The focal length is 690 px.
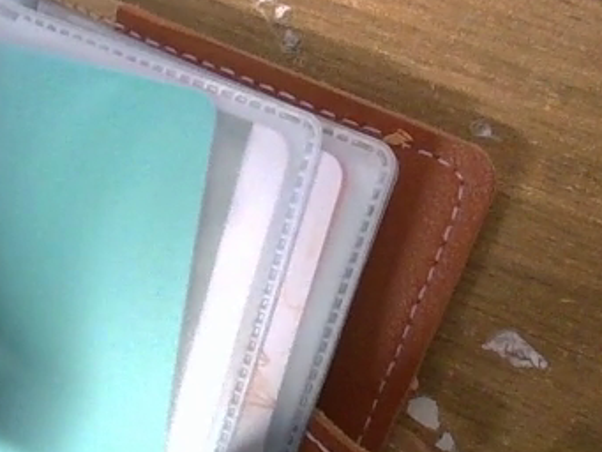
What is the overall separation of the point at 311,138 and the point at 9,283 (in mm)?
52

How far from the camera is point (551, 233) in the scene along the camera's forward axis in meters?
0.09

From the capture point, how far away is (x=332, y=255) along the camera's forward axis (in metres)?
0.08

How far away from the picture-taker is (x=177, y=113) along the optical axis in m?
0.09

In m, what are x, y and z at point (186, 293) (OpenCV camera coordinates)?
(-0.015, 0.009, 0.092)

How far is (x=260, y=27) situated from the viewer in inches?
3.99

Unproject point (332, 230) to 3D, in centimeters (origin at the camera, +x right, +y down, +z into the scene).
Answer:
(0.4, 0.1, 8.3)

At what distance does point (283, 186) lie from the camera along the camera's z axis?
0.277ft

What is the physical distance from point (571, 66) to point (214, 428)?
0.218 ft

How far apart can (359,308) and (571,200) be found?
0.03m

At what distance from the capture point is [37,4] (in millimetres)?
102

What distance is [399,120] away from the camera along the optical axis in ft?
0.29

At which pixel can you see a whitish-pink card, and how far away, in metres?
(279, 306), 0.087 metres

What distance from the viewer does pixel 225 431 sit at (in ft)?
0.30

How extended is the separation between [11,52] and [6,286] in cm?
3.3
